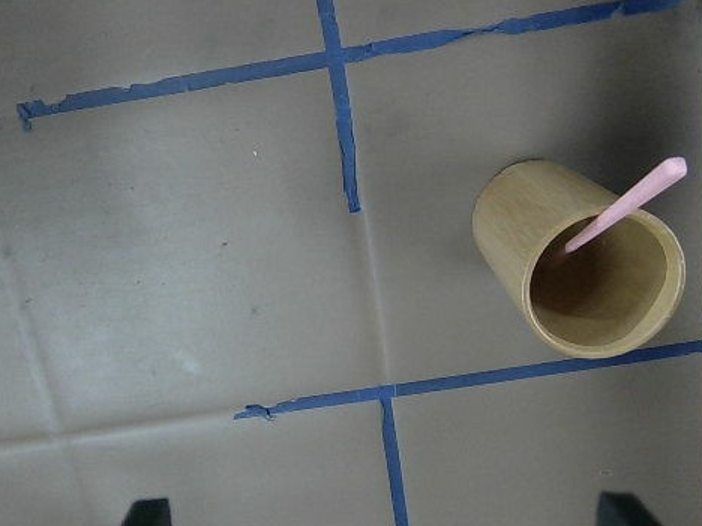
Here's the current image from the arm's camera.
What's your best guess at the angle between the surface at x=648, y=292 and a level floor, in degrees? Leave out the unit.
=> 88
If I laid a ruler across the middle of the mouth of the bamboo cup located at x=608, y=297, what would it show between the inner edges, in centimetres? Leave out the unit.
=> 7
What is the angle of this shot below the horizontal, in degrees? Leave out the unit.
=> 72
